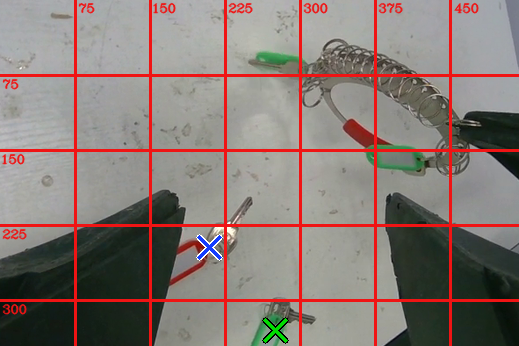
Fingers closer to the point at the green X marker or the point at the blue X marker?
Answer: the point at the blue X marker
